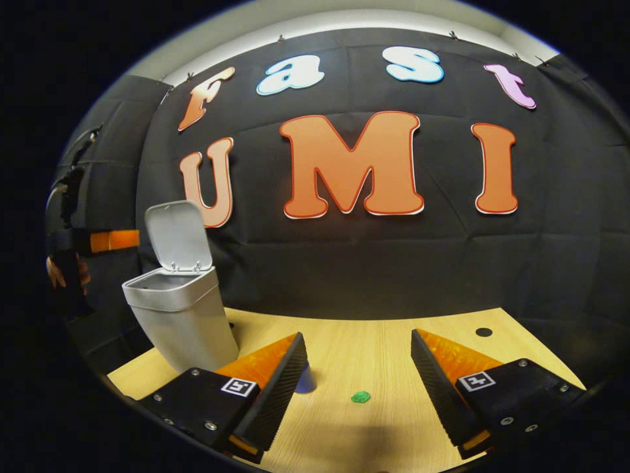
Query: Estimate the distance between the camera and the spot at x=227, y=329.
Result: It's 50.5 cm away.
Query: I'd like to know which is nearer the camera: the spot at x=249, y=370 or the spot at x=513, y=168.
Result: It looks like the spot at x=249, y=370 is nearer.
Query: Could you estimate how far the wooden desktop at x=363, y=358 is from the camera?
Result: It's 46.4 cm away.
